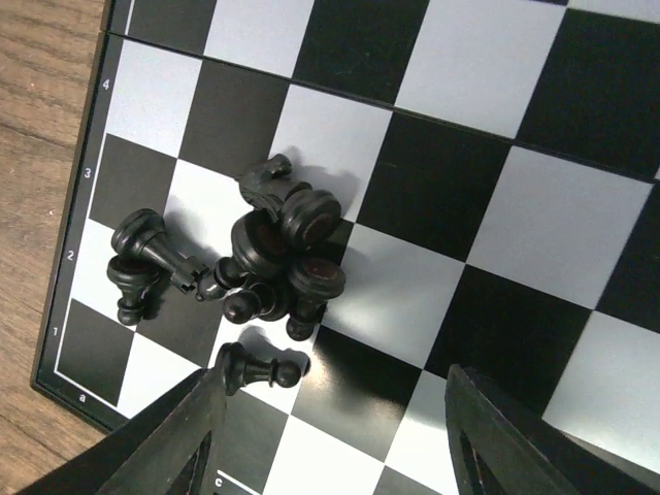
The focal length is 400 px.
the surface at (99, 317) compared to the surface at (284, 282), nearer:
surface at (284, 282)
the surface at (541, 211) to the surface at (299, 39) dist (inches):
3
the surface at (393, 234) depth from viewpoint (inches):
4
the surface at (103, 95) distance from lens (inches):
5
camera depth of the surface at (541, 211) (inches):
4
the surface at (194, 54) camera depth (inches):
5
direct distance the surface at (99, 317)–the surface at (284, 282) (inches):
3
